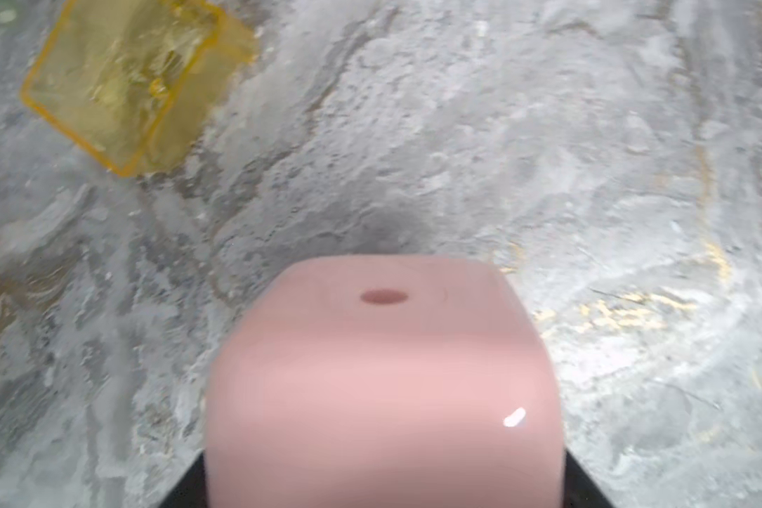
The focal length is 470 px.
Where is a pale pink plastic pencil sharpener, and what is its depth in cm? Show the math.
Pixel: (386, 454)
Edges: (206, 445), (563, 445)
Size in the image = 563 − 206 = 357 px
True size ≈ 5.0 cm
Distance from the camera = focal length × true size ÷ size in the image = 470 × 5.0 ÷ 357 = 6.6 cm
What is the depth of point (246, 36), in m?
0.168
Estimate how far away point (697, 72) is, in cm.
16.6
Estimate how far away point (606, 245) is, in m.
0.170
